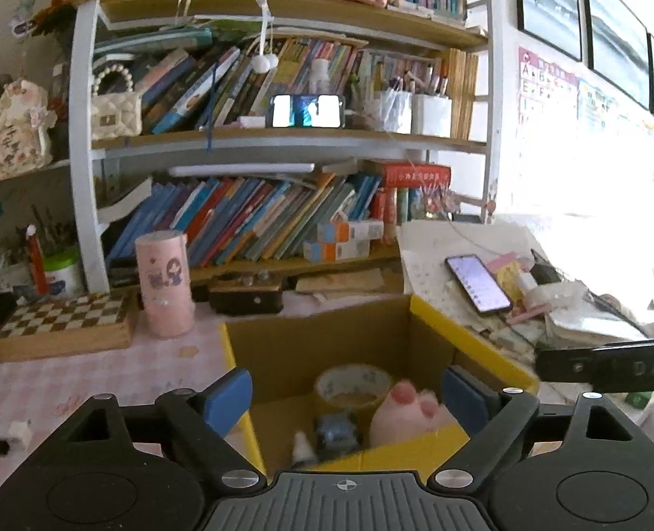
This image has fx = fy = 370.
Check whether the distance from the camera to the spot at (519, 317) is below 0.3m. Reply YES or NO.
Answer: NO.
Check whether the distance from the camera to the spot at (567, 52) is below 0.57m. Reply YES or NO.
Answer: NO.
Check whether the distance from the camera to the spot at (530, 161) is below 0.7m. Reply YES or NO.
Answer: NO.
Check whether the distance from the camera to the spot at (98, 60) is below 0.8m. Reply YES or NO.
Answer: YES.
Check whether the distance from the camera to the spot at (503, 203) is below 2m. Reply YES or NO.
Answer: YES.
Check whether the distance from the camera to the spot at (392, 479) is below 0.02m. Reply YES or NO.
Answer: NO.
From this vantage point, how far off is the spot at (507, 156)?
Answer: 1.27m.
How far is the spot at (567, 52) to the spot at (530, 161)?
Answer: 0.62m.
